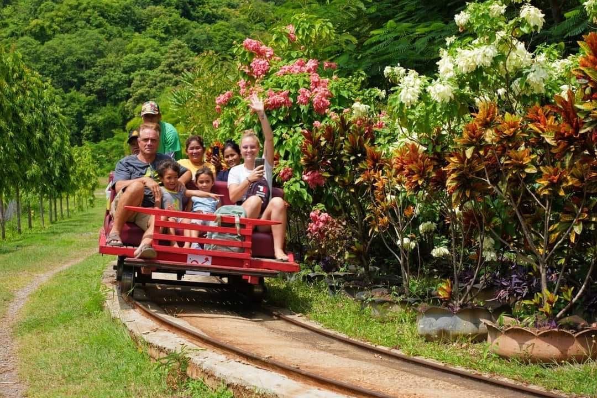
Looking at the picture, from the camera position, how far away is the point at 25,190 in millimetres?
27656

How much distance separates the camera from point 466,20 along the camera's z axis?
7801 millimetres

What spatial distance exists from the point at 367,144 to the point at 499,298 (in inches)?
99.5

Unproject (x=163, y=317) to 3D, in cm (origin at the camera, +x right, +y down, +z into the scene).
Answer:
(-142, 124, 806)

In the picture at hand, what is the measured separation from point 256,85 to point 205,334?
558 cm

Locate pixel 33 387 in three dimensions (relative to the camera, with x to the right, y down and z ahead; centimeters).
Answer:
(-220, 157, 637)

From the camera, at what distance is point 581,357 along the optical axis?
683cm

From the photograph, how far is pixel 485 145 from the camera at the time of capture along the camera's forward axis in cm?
722

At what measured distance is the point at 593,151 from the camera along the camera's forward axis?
659 cm

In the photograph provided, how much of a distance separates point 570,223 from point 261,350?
3.05 metres

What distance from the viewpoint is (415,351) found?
755cm

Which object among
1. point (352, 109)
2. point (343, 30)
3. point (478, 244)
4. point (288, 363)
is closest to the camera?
point (288, 363)

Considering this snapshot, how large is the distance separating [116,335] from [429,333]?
10.4 feet

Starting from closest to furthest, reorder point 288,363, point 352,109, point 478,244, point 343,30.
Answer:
1. point 288,363
2. point 478,244
3. point 352,109
4. point 343,30

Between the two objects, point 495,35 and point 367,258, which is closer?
point 495,35

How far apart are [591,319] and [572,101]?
2.14 metres

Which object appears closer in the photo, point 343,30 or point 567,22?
point 567,22

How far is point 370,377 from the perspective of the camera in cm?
620

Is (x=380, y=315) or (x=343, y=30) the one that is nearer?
(x=380, y=315)

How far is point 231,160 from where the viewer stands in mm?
10039

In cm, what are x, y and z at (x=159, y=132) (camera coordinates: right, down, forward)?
(-182, -87, 1002)

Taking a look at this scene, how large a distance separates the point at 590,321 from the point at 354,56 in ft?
22.4

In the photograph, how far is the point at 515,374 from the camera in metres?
6.59
